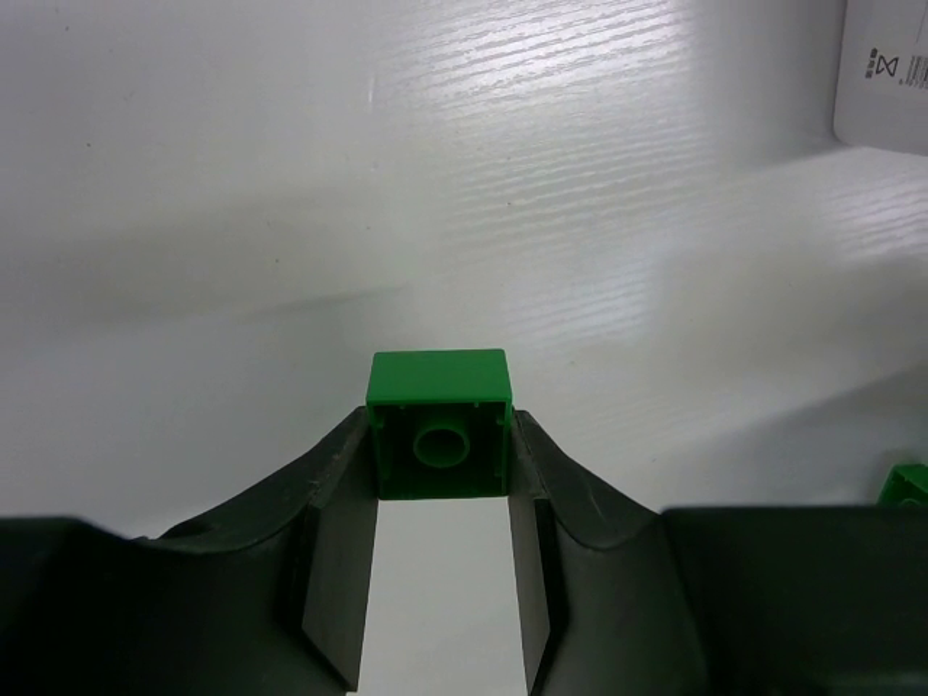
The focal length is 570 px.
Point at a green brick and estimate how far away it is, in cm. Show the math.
Location: (440, 405)
Endpoints: (438, 351), (441, 497)
Apparent size = sqrt((441 - 438)^2 + (497 - 351)^2) = 146 px
Real size: about 3.6 cm
Distance from the camera = focal length * real size / apparent size = 570 * 3.6 / 146 = 14.1 cm
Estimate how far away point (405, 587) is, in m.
0.247
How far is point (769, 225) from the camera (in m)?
0.208
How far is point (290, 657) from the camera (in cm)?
7.2
